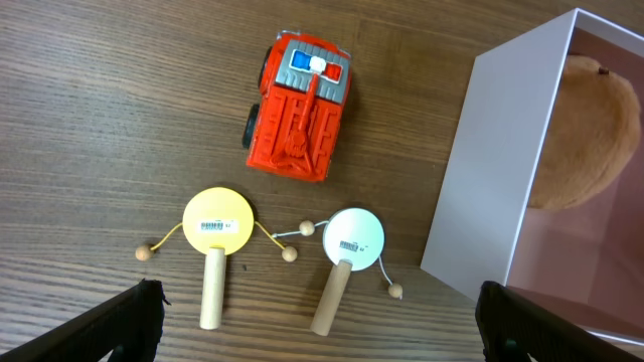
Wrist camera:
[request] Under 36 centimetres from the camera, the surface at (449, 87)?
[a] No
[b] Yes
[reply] b
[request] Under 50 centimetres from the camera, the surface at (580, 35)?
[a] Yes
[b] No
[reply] a
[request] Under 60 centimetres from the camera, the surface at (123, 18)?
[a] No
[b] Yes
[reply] b
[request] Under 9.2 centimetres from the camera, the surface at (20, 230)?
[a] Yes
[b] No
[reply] b
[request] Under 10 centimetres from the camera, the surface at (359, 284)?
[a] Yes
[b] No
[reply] b
